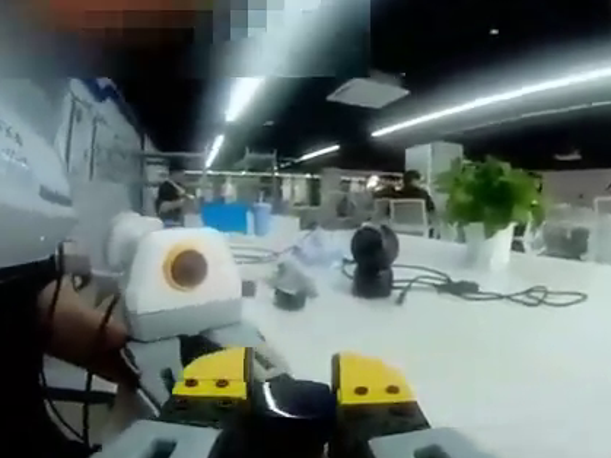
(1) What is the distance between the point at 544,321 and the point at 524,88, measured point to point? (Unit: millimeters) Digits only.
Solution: 4079
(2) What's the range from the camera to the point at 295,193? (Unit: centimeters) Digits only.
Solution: 589.8
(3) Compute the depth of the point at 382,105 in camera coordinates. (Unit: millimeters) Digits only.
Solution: 4579
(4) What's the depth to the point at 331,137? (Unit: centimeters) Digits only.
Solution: 576.8
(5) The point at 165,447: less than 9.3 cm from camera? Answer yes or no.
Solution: yes
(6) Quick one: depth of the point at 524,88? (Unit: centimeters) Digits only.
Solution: 298.3
